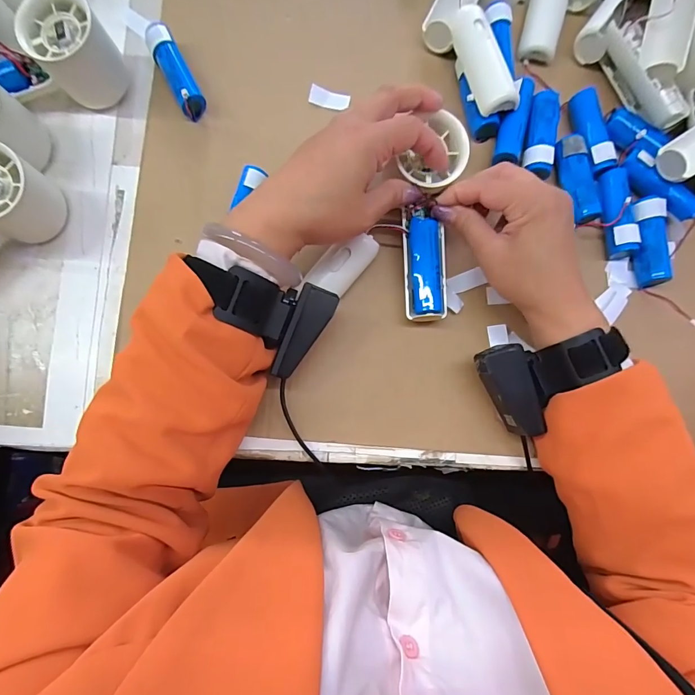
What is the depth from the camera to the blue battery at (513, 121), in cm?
33.5
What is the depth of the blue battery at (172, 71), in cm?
33.2
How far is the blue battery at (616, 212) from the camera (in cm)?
33.3
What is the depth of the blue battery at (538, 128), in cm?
33.4
